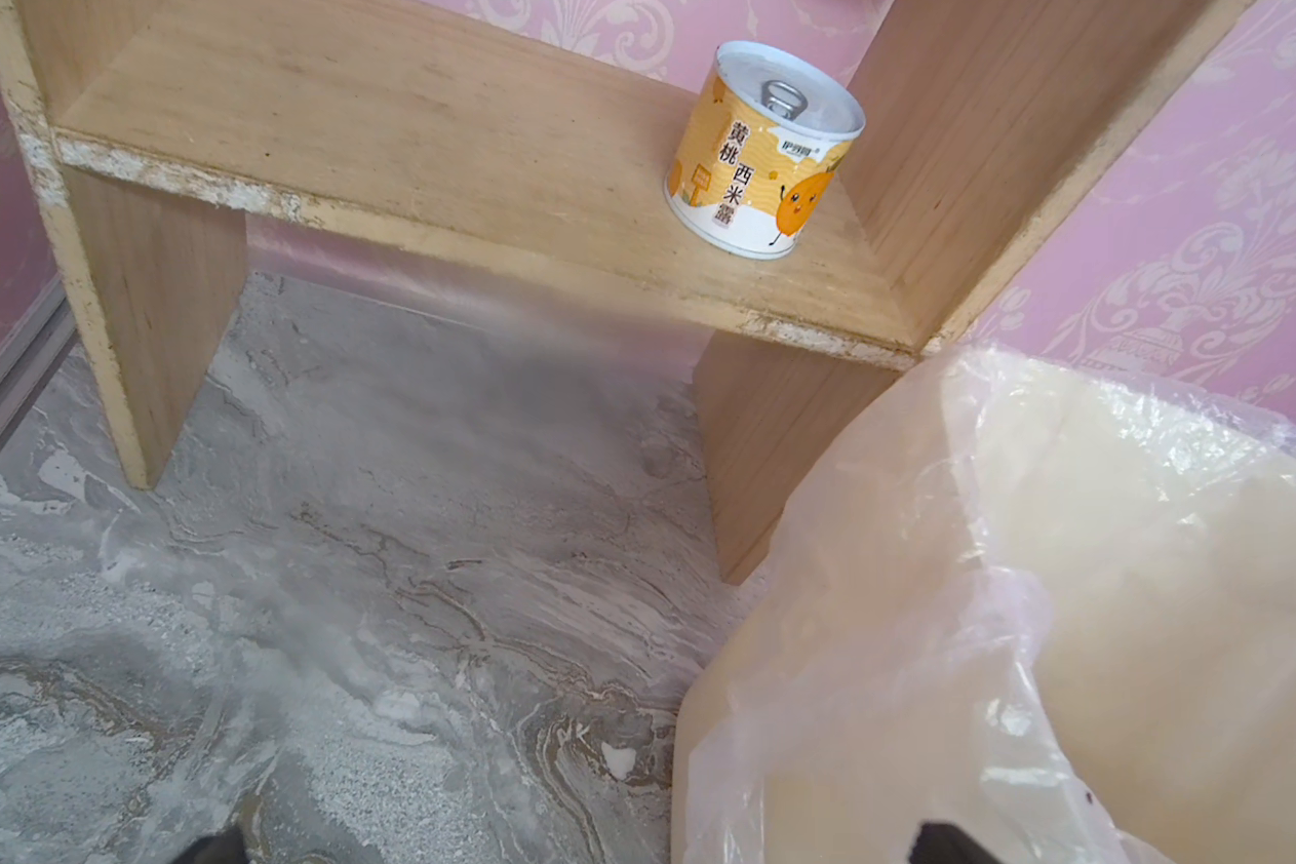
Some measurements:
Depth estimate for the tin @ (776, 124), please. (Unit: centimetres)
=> 29.4 cm, roughly.
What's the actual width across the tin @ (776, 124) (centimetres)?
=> Just about 7.0 cm.
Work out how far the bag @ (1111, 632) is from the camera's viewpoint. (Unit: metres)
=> Looks like 0.338 m.
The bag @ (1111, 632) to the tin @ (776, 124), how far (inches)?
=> Somewhere around 11.0 in.
